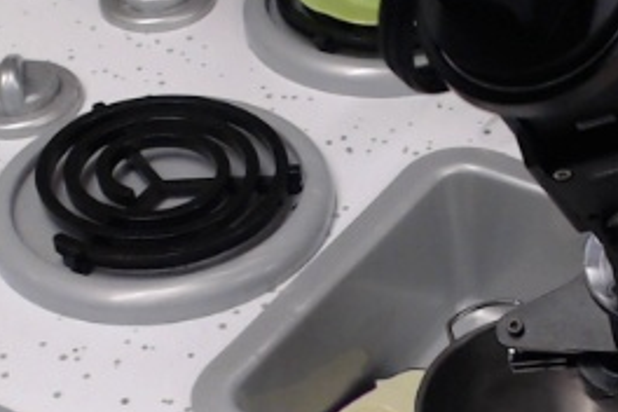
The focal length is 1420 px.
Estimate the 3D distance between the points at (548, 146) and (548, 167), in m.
0.005
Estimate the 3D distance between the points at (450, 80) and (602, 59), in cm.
3.1
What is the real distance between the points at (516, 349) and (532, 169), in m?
0.16
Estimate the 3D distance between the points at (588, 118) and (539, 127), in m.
0.01
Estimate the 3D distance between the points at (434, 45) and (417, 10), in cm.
0.9
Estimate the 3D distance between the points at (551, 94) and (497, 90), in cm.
1.1
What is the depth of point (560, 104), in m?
0.27
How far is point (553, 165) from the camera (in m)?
0.32
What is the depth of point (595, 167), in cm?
31.7
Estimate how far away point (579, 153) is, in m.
0.31
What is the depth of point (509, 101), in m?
0.27
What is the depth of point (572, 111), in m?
0.30
